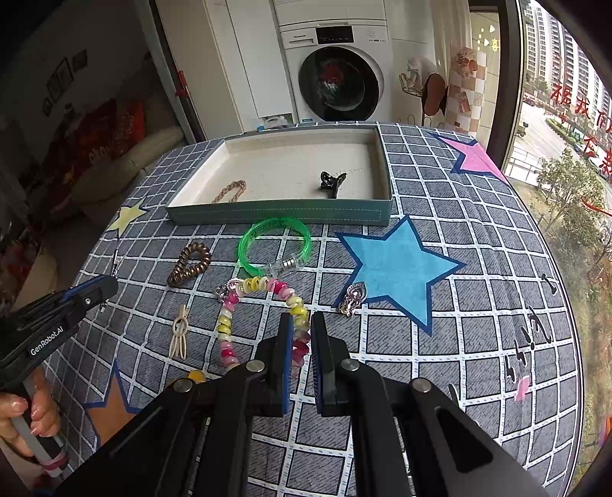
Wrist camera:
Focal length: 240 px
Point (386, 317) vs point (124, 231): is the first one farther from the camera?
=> no
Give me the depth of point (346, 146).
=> 35.8 cm
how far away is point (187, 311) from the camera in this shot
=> 21.8 cm
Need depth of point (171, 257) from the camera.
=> 27.1 cm
